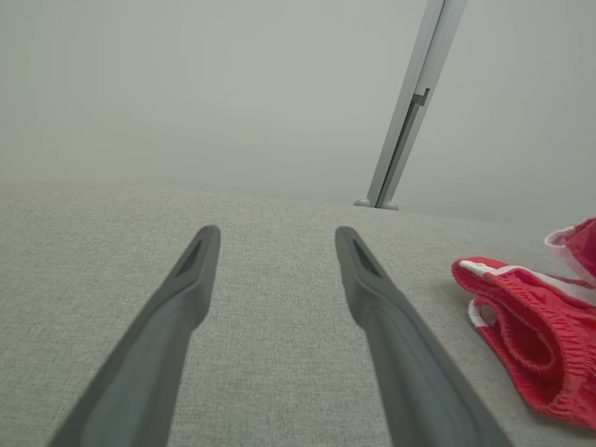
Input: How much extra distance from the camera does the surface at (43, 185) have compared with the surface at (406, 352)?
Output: About 12.0 in.
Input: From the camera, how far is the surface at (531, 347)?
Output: Depth: 8.2 in.
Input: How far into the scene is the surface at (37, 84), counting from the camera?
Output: The depth is 22.2 in.
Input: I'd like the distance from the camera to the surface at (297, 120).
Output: It's about 24.8 in away.
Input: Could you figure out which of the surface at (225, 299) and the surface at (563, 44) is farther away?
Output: The surface at (563, 44) lies farther out.
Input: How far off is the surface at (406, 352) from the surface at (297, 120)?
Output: It comes to 24.2 in.
